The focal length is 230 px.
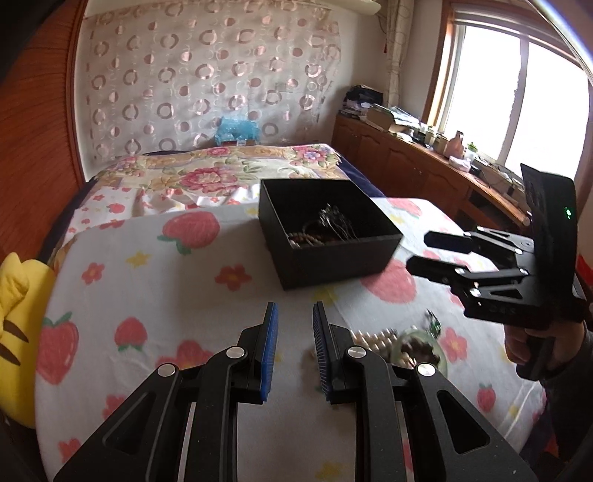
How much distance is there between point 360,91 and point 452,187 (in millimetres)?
1275

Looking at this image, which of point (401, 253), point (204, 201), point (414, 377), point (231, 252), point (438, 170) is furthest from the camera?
point (438, 170)

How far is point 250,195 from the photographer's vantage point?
33.91 inches

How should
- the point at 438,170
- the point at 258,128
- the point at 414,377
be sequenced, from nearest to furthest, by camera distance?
the point at 414,377 → the point at 438,170 → the point at 258,128

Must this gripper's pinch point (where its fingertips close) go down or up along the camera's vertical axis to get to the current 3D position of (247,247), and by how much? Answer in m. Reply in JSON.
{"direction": "up", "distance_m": 0.040}

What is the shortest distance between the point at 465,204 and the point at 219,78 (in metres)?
2.014

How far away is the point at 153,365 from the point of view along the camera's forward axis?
139 millimetres

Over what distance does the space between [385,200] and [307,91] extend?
6.137ft

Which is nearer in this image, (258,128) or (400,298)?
(400,298)

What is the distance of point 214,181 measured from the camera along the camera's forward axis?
0.954 meters

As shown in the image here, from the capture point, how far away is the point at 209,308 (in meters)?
0.191

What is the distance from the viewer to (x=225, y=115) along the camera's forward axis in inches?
65.04

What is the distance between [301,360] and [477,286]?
0.147 m

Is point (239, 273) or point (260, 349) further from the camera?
point (239, 273)

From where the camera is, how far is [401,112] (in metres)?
1.478

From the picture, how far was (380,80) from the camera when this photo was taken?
5.430 ft

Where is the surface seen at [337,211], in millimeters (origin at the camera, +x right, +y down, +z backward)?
(54, -53, -295)

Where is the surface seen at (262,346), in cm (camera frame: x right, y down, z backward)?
(-1.3, 3.5, -7.9)

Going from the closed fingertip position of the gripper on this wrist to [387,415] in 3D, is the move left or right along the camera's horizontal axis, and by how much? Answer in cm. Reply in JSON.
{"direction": "right", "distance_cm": 2.5}

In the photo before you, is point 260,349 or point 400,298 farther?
point 400,298

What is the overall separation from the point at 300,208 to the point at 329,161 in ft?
3.656

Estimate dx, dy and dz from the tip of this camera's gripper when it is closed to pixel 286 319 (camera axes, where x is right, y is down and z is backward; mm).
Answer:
(-8, 24, -66)

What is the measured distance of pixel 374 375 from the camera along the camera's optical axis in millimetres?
62

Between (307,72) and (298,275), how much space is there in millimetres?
2110

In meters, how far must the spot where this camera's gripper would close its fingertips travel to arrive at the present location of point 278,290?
0.089

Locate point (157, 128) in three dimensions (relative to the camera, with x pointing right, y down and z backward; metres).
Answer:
(-1.166, -1.038, -1.445)

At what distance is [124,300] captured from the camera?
0.174 metres
